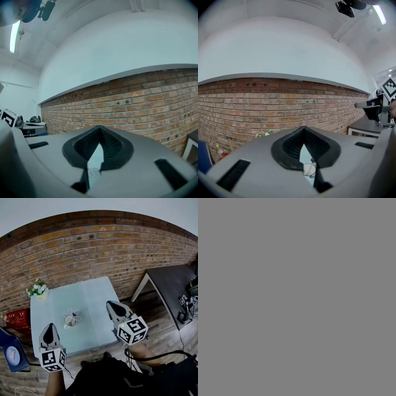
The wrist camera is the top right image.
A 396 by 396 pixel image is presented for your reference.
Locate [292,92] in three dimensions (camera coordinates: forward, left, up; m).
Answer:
(0.602, 0.046, 0.066)

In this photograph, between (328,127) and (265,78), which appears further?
(328,127)

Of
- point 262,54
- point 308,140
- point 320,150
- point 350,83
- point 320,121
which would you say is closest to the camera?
point 320,150

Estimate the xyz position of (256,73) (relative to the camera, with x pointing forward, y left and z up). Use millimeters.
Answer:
(418, 345, 212)

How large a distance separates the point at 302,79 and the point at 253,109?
563 mm

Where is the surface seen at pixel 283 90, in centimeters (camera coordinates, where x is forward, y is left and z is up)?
(58.3, 13.9, 8.8)

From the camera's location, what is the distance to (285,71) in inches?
18.22

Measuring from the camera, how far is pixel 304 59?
1.704 feet

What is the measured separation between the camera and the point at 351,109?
32.38 inches

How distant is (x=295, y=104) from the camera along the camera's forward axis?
0.594 metres

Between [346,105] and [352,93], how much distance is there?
0.371 metres

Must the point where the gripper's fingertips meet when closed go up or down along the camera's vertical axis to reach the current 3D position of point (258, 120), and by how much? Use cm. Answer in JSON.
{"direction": "down", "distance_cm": 15.0}

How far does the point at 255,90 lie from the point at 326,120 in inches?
34.19

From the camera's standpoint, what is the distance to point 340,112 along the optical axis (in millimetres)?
737

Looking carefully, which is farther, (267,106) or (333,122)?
(333,122)

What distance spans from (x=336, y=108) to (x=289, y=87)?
0.699 m

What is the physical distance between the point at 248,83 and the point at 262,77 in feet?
0.595

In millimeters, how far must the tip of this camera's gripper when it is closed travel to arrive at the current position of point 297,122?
501

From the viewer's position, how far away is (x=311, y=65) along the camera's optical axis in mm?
533

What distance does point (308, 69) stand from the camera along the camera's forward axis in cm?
51.8

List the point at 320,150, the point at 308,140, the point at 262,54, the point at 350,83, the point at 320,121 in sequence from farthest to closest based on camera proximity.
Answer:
the point at 350,83 → the point at 320,121 → the point at 262,54 → the point at 308,140 → the point at 320,150

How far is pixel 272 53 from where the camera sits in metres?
0.450

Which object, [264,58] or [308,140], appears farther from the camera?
[264,58]

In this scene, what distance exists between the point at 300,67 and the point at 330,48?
0.794 metres

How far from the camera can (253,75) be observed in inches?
17.69

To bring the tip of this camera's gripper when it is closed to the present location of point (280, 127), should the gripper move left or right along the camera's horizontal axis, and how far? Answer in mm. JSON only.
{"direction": "left", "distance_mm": 176}

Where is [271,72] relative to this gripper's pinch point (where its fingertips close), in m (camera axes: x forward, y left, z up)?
(0.330, 0.227, 0.264)
